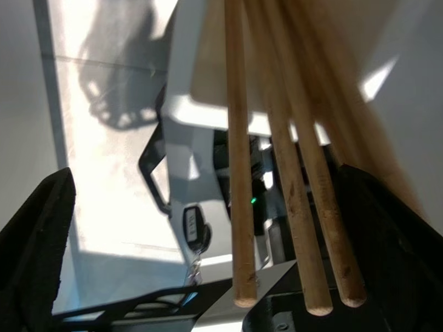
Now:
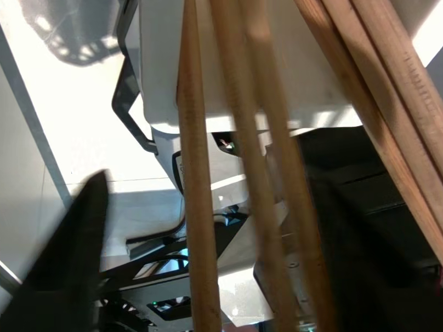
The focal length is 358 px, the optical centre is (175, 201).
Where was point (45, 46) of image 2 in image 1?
[91, 109]
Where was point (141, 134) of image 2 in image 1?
[158, 196]
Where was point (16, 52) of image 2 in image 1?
[65, 109]
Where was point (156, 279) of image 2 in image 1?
[147, 317]
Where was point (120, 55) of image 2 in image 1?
[154, 125]
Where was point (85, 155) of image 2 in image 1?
[102, 213]
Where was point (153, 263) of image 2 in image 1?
[147, 303]
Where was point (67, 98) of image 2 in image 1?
[99, 156]
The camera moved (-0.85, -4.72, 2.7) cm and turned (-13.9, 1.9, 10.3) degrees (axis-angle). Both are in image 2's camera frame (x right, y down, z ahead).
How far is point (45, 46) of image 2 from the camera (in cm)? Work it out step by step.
In image 1: (91, 109)
Lens distortion: small
Corrected for the turn = (91, 109) rotated by (13.9, -1.9, -10.3) degrees = (45, 28)
Shift in y = 28 - 46 = -18 px
Pixels from centre = 28 - 201 = -173 px
Depth = (focal length · move down - pixels from centre · move ahead) / shift = (358 · (-4.72) - (-173) · 2.7) / (-18) = (-1689.76 - (-467.1)) / (-18) = -1222.66 / (-18) = 67.9 cm
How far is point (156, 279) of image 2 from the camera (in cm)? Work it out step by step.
In image 1: (147, 317)
Lens distortion: small
Corrected for the turn = (147, 317) rotated by (13.9, -1.9, -10.3) degrees = (149, 231)
Shift in y = 231 - 279 = -48 px
Pixels from centre = 231 - 201 = 30 px
Depth = (focal length · move down - pixels from centre · move ahead) / shift = (358 · (-4.72) - 30 · 2.7) / (-48) = (-1689.76 - 81) / (-48) = -1770.76 / (-48) = 36.9 cm
